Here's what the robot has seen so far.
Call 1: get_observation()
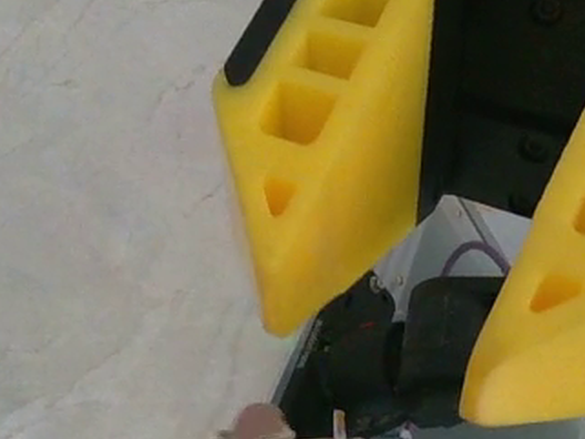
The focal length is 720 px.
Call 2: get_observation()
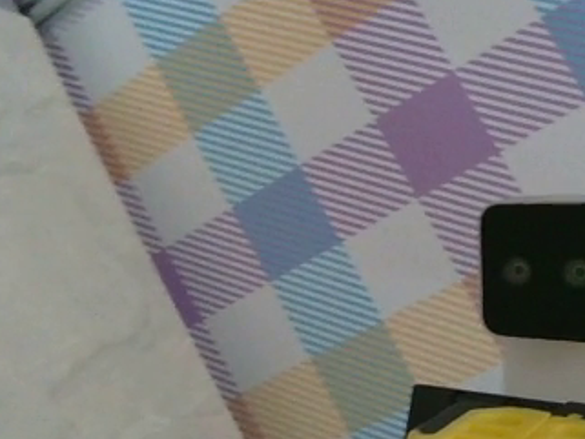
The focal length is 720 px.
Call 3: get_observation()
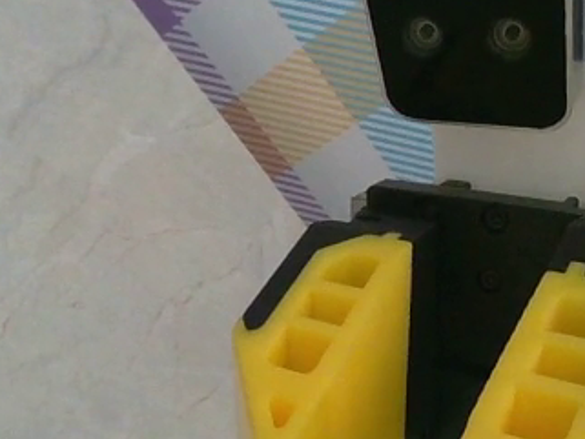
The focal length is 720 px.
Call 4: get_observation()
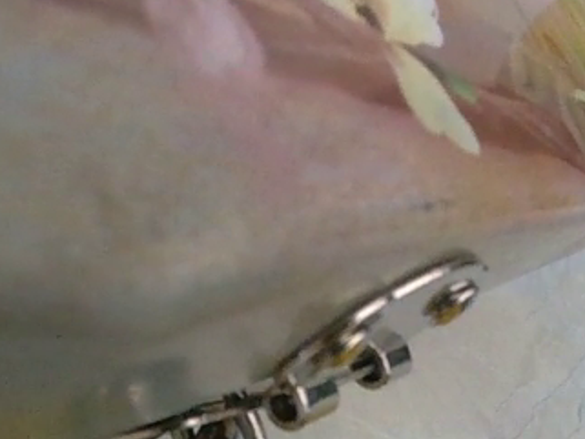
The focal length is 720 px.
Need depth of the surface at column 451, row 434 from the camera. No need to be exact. 7 inches
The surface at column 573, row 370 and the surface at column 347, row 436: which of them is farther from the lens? the surface at column 573, row 370
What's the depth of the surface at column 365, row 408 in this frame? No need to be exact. 6 inches
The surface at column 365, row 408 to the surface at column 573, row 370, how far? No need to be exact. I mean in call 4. 5 inches
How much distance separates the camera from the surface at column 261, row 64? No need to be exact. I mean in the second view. 29 inches
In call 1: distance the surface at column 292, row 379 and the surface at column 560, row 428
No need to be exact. 21 inches
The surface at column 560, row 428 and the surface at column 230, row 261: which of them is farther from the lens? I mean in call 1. the surface at column 560, row 428
